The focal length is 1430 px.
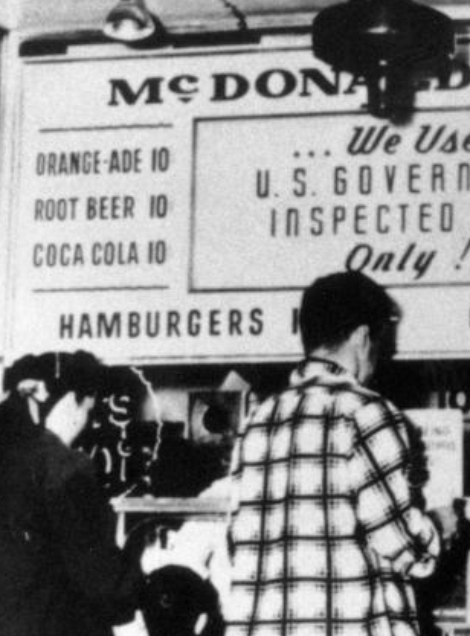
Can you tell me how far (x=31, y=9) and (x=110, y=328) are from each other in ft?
3.50

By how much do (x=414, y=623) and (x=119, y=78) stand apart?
7.24 feet

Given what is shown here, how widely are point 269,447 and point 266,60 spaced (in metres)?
1.72

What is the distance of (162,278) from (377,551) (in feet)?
5.22

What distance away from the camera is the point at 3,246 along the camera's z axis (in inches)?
182

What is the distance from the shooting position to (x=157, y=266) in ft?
14.5

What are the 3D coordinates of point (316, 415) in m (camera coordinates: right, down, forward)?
(0.18, 0.21, 3.11)

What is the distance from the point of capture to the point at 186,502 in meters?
4.32

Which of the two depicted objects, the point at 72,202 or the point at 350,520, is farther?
the point at 72,202

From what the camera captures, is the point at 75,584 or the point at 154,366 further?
the point at 154,366

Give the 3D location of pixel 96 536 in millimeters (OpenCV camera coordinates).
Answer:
(-337, 532, 3482)

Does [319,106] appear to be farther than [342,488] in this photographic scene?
Yes

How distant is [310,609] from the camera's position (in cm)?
300

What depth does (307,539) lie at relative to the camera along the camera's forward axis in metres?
3.05

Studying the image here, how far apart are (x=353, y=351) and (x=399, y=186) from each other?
1.14 meters

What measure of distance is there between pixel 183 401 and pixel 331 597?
1.56 meters

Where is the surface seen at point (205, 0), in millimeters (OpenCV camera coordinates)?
(-88, -970, 4494)

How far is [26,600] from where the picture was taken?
11.3 ft

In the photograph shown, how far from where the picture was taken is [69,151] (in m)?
4.55

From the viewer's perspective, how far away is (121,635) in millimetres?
4238

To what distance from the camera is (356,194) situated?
169 inches
